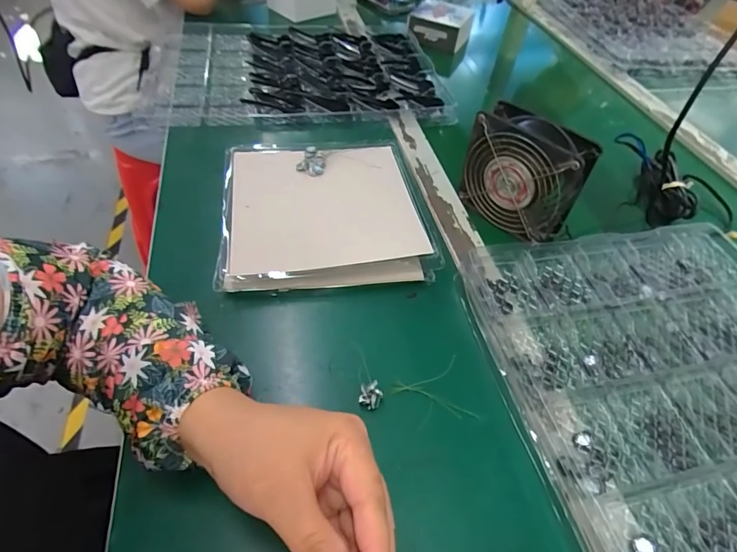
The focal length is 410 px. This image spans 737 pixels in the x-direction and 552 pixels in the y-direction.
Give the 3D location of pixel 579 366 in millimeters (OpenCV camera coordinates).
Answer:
(174, 75, 342)

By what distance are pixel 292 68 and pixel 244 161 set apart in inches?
11.21

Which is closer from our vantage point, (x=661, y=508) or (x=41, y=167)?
(x=661, y=508)

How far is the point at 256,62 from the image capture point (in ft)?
2.222

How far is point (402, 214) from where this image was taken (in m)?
0.439

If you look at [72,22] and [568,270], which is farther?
[72,22]

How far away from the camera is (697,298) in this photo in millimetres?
408

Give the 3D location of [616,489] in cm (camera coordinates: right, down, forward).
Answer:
(16.9, 14.6, 28.2)

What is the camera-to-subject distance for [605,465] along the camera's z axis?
29.3 centimetres

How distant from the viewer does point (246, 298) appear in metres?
0.392

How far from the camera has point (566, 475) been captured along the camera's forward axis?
11.60 inches

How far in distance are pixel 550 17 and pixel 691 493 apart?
108.4 cm

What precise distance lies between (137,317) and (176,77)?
1.707 feet

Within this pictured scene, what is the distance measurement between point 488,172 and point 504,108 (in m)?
0.068

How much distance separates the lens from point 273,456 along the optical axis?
19.9 cm

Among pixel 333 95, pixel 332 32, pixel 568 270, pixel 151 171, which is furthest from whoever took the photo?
pixel 151 171

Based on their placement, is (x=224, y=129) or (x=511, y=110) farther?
(x=224, y=129)

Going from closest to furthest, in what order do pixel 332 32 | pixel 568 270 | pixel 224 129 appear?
pixel 568 270, pixel 224 129, pixel 332 32

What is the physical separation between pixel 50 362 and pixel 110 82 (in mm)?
899

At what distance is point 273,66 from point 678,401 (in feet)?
2.280

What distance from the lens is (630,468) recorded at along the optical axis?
29.2 centimetres

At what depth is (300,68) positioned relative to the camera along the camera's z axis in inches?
26.32

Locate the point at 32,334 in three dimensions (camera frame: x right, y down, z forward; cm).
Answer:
(-19.8, 3.5, 24.4)
